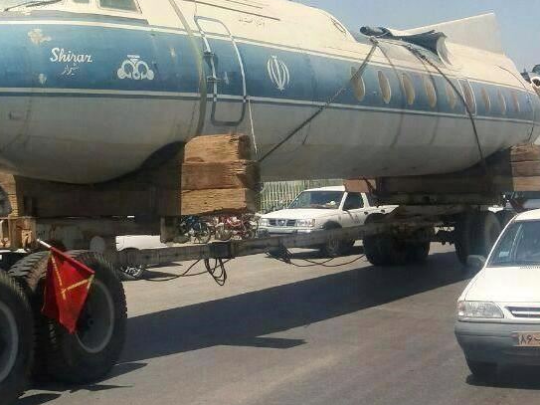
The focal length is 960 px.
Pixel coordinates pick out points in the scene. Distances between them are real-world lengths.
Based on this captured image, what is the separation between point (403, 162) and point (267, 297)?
309cm

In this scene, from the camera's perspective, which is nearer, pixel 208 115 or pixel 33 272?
pixel 33 272

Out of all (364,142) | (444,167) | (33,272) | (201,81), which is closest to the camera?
(33,272)

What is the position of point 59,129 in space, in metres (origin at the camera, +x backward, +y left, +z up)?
(-9.19, 2.05, 0.70)

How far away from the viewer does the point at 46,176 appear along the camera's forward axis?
32.8 feet

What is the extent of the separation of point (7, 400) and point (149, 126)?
3312mm

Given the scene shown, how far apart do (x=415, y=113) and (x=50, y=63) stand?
23.7 ft

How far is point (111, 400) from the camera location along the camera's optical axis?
26.9 ft

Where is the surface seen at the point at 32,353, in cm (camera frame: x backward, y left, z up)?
(-827, 206, -131)

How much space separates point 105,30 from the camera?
945 cm

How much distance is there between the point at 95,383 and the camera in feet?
29.3

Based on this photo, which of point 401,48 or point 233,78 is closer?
point 233,78

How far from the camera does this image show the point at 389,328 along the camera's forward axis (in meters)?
11.6

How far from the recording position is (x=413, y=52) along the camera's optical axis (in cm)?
1558

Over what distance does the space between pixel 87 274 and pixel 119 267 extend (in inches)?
50.8

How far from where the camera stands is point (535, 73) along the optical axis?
2086cm

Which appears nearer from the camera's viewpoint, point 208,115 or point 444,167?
point 208,115

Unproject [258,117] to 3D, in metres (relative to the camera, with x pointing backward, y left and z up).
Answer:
(-11.17, 0.14, 0.99)

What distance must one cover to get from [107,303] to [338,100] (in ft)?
15.7

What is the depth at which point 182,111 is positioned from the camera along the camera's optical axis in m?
10.1

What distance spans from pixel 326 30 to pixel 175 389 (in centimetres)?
644

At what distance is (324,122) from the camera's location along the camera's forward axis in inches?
492

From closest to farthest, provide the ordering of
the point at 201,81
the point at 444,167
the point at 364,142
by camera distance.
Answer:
1. the point at 201,81
2. the point at 364,142
3. the point at 444,167
